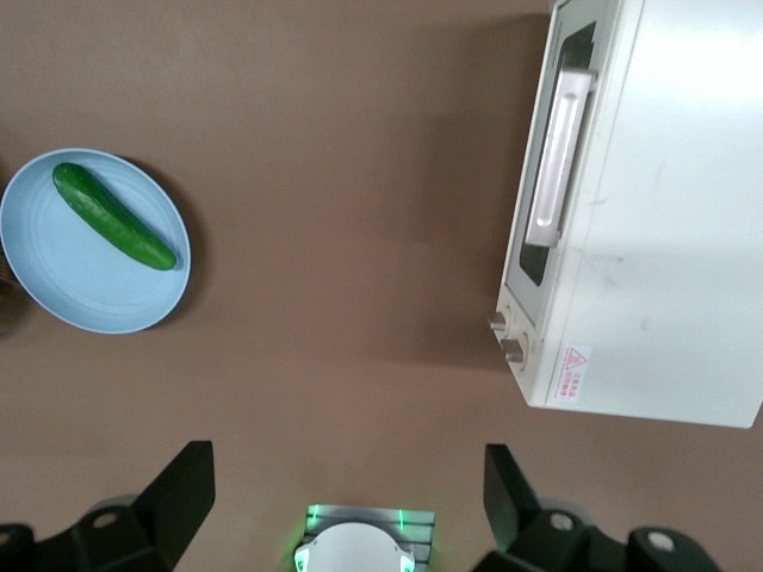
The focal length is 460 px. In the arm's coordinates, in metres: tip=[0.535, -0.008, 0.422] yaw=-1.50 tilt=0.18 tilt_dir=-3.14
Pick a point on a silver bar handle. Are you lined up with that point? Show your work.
Silver bar handle: at (574, 82)
Spot straight below the gripper: (383, 225)
Gap right in the picture ≈ 0.147 m
Gap up in the picture ≈ 0.136 m
Picture right, in the arm's axes = (cos(yaw), sin(yaw)) = (cos(-1.50), sin(-1.50)) = (0.071, -0.997)
Picture up, in the arm's axes = (-sin(yaw), cos(yaw)) = (0.997, 0.071)
Move = gap right * picture right + gap up * picture up = 0.147 * (0.071, -0.997) + 0.136 * (0.997, 0.071) = (0.146, -0.137) m
New position = tip + move = (0.535, -0.008) + (0.146, -0.137) = (0.681, -0.145) m
Distance to move = sqrt(0.146^2 + (-0.137)^2) = 0.200 m
Lined up (within 0.02 m)? 0.200 >= 0.02, so no
